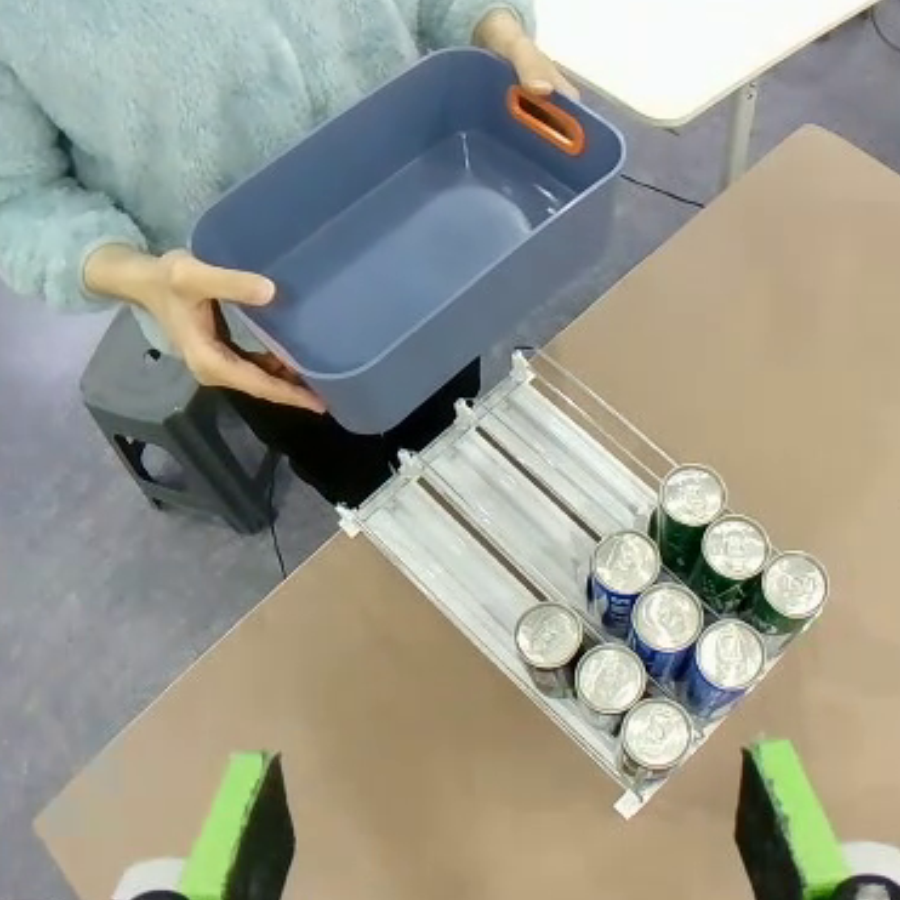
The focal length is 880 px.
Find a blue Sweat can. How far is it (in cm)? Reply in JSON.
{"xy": [665, 619], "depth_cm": 61.8}
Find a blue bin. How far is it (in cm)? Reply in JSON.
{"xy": [440, 209], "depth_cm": 69.0}
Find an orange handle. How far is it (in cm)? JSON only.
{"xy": [530, 110], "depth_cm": 64.0}
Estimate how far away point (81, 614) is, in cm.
175.1
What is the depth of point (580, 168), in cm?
64.4
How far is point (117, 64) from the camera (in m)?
0.54
